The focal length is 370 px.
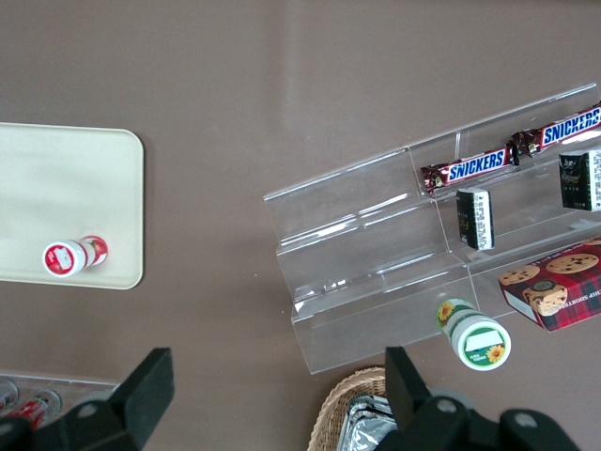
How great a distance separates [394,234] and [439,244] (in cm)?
7.3

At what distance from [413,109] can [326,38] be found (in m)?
0.17

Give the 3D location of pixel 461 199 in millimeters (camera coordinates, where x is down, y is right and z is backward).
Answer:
(-30, 199, -478)

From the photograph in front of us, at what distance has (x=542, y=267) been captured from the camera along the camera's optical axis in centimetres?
42.1

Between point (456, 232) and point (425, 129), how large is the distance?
0.17 m

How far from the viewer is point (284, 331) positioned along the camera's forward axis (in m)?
0.62

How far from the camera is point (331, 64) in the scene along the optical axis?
0.56m

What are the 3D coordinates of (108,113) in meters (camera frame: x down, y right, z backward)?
(-0.171, -0.309, -0.586)

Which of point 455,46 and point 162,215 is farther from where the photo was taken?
point 162,215

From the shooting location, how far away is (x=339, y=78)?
1.837ft

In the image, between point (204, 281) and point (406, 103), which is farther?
point (204, 281)

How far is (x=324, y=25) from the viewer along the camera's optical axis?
54.9 centimetres

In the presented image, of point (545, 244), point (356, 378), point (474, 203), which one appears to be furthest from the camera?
point (356, 378)

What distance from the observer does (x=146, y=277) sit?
0.62 metres

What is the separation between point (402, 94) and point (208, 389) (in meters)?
0.58

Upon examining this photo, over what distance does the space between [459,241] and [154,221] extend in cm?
48.5

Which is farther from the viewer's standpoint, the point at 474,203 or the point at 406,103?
the point at 406,103

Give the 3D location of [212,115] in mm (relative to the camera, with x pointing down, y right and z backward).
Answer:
(-166, -144, -576)

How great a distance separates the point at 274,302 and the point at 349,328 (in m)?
0.14

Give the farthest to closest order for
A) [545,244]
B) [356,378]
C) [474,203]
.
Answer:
[356,378] → [545,244] → [474,203]

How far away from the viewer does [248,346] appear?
62.9 centimetres

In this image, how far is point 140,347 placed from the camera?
64.1 cm

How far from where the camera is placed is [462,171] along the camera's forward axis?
0.50 metres
